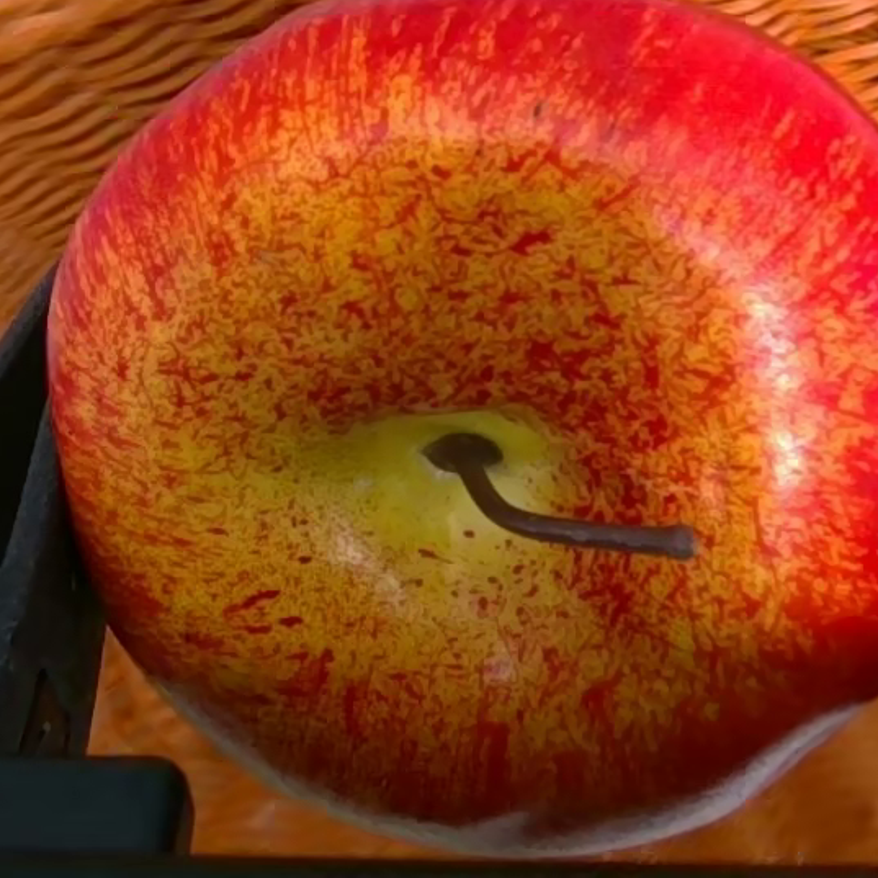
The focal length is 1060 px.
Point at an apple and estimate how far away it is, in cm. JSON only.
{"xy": [520, 349], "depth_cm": 7.3}
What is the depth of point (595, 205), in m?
0.07
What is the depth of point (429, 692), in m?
0.07
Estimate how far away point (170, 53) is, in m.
0.21
